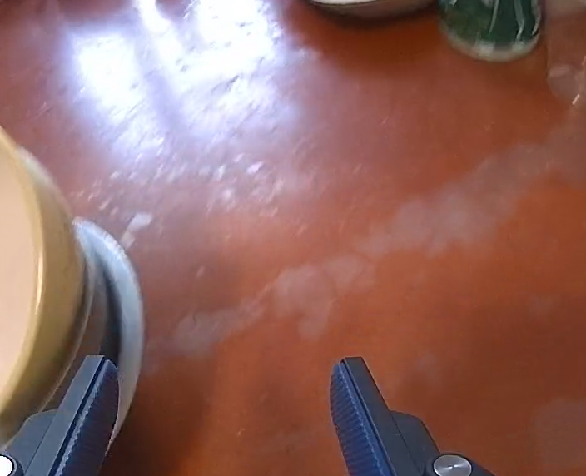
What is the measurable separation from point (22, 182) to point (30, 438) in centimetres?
7.7

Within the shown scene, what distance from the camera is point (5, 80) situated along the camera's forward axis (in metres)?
0.402

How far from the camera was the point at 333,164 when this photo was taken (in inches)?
10.31

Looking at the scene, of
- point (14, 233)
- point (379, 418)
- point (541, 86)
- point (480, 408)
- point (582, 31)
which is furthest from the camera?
point (541, 86)

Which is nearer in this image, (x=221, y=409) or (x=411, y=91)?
(x=221, y=409)

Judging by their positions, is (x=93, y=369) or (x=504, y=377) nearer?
(x=93, y=369)

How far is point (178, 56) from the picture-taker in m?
0.363

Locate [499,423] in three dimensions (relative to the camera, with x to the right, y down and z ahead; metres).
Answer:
(0.076, 0.066, 0.167)

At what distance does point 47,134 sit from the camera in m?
0.326

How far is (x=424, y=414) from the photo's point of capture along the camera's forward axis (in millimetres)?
175

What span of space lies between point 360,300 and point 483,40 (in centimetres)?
19.6

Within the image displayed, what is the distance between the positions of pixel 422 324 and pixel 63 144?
0.254 meters

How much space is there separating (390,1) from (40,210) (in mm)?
283

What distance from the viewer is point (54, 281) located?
0.128 meters

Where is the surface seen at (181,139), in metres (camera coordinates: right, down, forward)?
(-0.066, -0.059, 0.295)

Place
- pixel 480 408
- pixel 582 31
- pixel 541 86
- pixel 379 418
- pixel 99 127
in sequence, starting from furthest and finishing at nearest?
1. pixel 99 127
2. pixel 541 86
3. pixel 582 31
4. pixel 480 408
5. pixel 379 418

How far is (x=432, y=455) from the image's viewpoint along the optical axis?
0.271 ft

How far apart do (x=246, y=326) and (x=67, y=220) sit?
91mm

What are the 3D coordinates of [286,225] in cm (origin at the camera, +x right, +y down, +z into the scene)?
(-0.3, -0.6, 24.1)

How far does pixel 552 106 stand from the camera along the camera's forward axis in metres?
0.269

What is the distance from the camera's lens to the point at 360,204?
0.242 m

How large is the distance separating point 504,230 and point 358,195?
72mm

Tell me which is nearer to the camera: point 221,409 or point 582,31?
point 221,409
